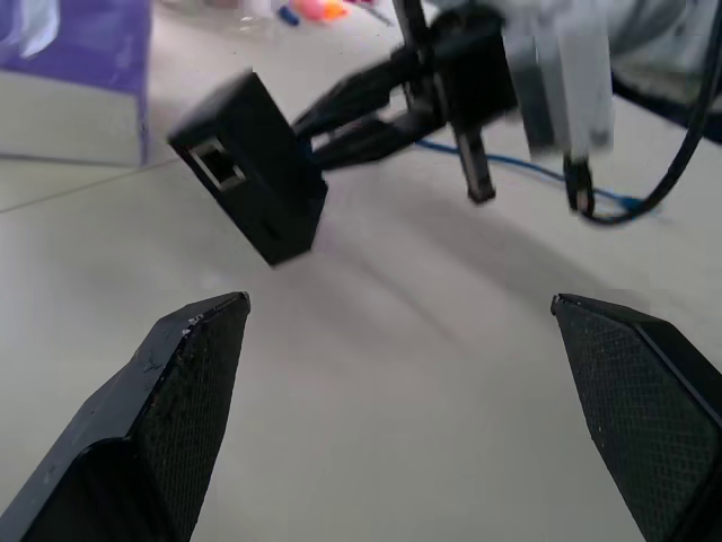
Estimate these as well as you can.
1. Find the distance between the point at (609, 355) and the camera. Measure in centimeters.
Roughly 7.8 cm
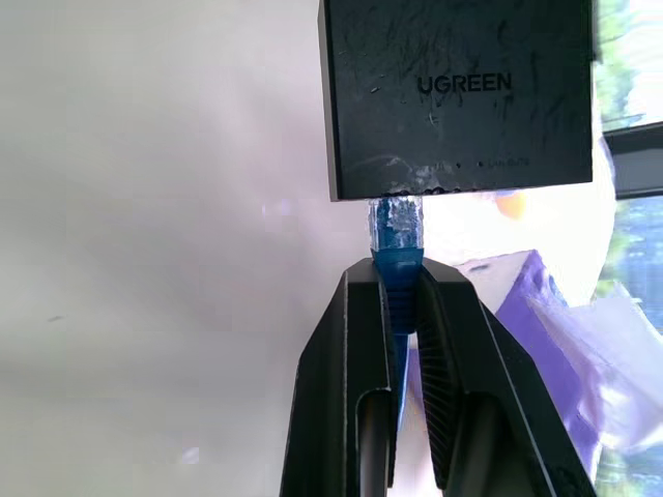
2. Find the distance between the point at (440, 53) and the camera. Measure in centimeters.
Roughly 7.5 cm
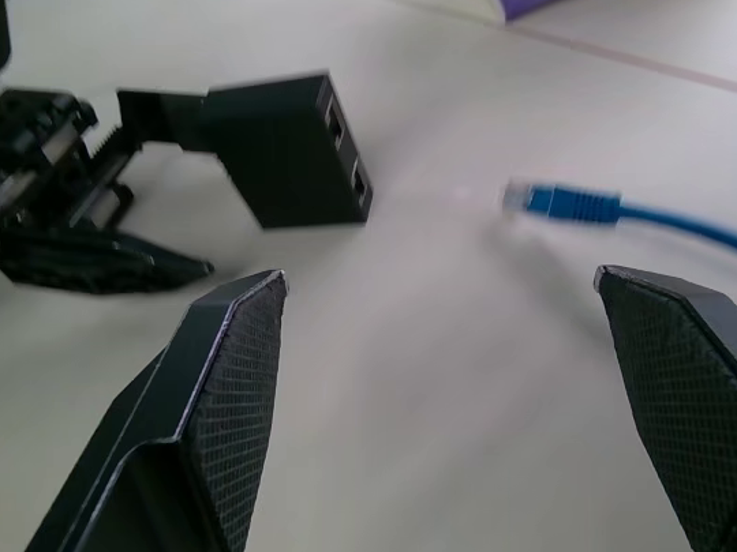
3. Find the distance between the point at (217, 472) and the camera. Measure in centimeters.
Roughly 6.6 cm
